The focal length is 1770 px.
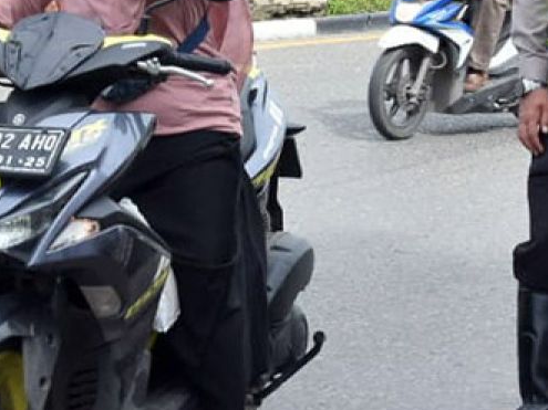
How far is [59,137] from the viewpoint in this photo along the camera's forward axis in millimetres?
3608

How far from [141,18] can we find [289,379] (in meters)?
1.55

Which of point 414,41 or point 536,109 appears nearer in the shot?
point 536,109

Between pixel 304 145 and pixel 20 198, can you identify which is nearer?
pixel 20 198

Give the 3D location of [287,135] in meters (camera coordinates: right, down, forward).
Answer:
(0.04, -0.19, 4.82)

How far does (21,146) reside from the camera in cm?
360

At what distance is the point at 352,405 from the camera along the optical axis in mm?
5148

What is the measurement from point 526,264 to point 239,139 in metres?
0.83

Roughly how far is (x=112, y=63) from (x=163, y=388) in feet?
2.83

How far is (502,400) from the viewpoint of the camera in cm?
516

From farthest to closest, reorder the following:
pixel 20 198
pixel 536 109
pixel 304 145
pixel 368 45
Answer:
pixel 368 45 → pixel 304 145 → pixel 536 109 → pixel 20 198

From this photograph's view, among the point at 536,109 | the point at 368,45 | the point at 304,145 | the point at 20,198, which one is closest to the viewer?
the point at 20,198

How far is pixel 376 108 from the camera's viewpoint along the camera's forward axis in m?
9.47

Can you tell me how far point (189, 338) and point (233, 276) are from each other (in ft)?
0.58

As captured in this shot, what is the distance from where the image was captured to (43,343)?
12.0ft

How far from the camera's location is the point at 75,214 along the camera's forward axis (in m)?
3.58

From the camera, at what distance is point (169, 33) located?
13.5 feet

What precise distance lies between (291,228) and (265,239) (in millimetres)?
3143

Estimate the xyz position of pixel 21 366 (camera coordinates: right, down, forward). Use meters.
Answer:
(-0.53, 0.34, 3.72)

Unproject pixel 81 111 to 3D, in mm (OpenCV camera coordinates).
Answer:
(-410, -200, 3746)

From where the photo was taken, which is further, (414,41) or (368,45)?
(368,45)

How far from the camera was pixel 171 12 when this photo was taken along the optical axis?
4.11 meters

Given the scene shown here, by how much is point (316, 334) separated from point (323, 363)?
80 cm
